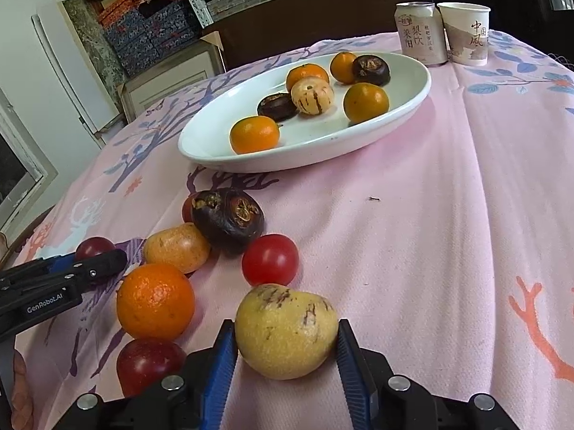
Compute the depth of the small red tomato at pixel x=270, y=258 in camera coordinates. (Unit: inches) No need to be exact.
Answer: Roughly 6 inches
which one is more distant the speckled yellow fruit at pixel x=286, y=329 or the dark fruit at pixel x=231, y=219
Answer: The dark fruit
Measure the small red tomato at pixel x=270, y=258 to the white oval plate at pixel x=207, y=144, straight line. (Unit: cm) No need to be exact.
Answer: Roughly 19 centimeters
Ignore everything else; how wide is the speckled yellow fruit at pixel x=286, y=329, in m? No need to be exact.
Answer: Roughly 0.04 meters
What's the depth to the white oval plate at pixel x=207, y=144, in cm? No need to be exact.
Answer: Roughly 28 centimeters
